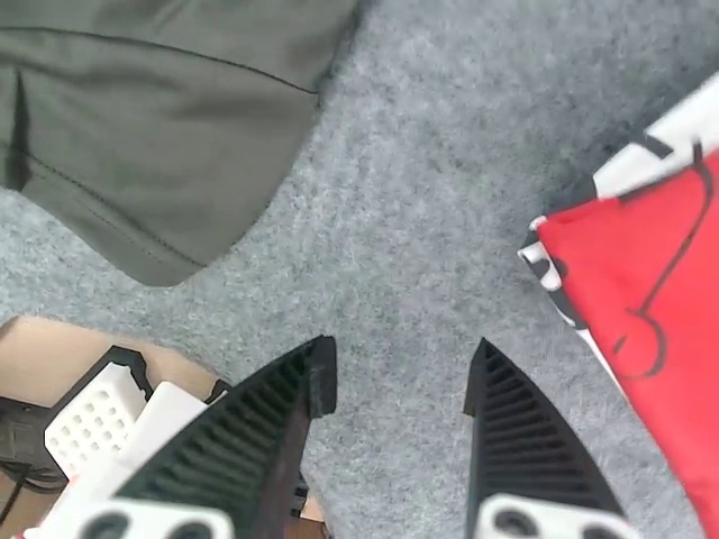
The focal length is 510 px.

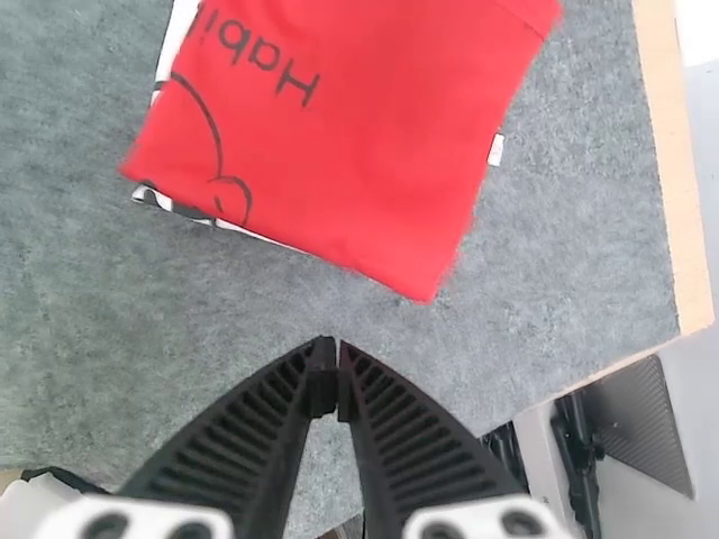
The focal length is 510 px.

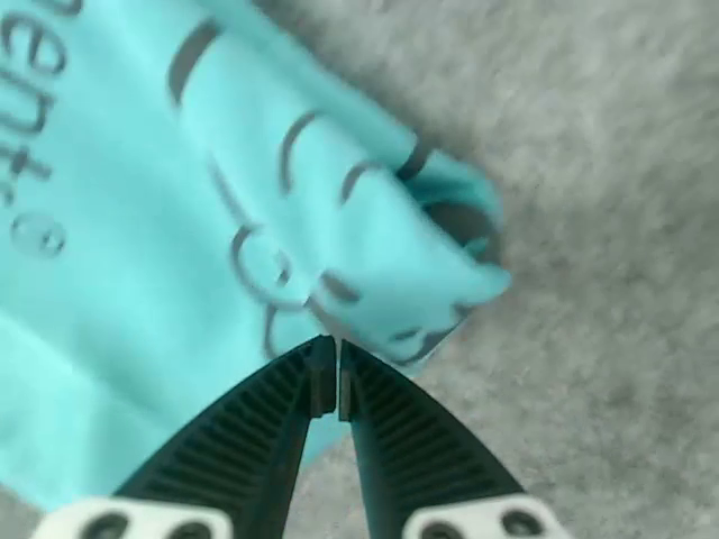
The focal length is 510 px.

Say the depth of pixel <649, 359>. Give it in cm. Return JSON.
{"estimate_cm": 16.7}
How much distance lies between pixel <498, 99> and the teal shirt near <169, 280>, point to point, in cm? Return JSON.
{"estimate_cm": 10.4}
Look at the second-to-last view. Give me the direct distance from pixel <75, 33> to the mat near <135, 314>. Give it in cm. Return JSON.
{"estimate_cm": 13.9}
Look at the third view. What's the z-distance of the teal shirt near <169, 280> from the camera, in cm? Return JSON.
{"estimate_cm": 14.9}
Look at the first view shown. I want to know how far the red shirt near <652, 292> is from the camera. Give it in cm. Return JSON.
{"estimate_cm": 16.0}
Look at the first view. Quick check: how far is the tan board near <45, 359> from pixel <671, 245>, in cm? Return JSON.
{"estimate_cm": 26.9}
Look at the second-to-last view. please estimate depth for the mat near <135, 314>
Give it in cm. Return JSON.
{"estimate_cm": 26.3}
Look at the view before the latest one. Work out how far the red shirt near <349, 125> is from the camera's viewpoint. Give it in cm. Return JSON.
{"estimate_cm": 23.3}
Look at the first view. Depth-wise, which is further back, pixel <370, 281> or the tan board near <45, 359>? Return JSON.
{"estimate": "tan board near <45, 359>"}
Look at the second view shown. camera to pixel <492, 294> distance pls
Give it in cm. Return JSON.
{"estimate_cm": 33.1}
